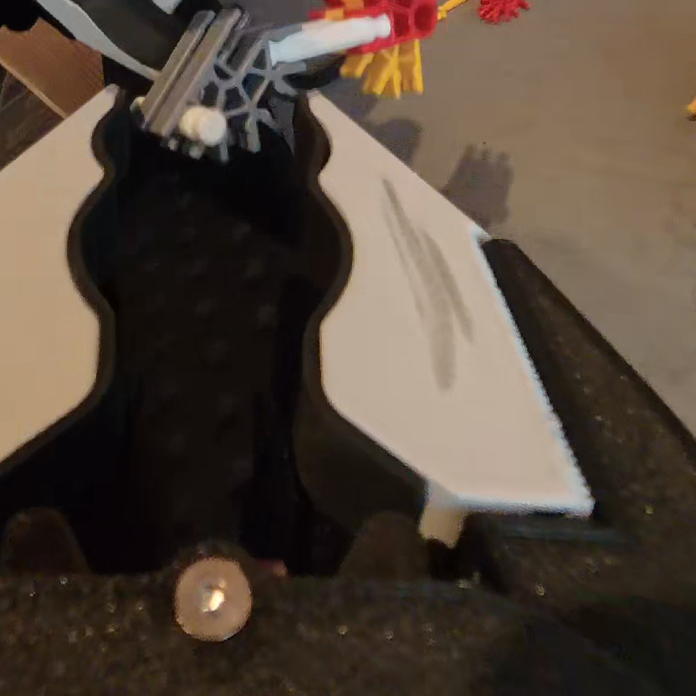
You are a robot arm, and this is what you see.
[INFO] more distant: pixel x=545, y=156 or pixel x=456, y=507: pixel x=545, y=156
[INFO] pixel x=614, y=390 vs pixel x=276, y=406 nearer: pixel x=614, y=390
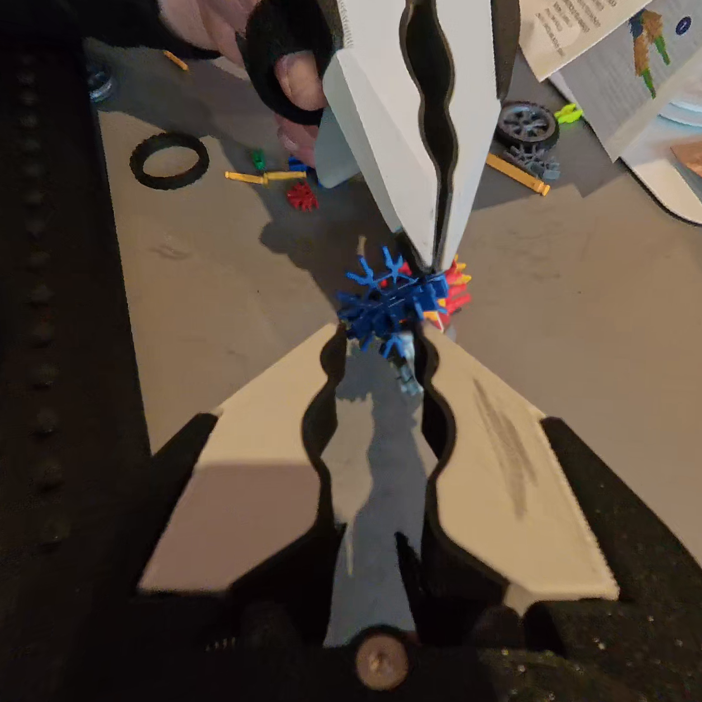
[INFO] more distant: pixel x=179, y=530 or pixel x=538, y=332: pixel x=538, y=332
